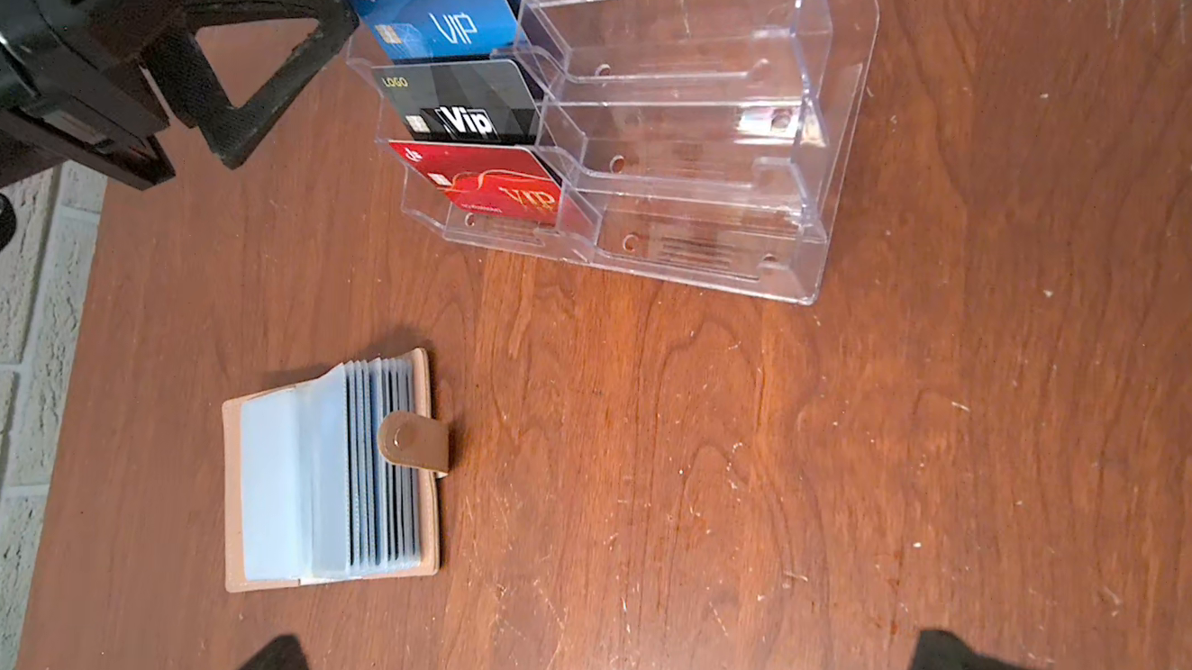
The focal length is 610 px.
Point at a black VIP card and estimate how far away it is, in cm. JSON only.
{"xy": [460, 103], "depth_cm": 24.0}
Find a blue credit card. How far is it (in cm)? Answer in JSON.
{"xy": [431, 5], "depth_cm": 21.7}
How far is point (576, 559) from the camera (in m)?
0.26
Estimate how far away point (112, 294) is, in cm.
55.9
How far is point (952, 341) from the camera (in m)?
0.19
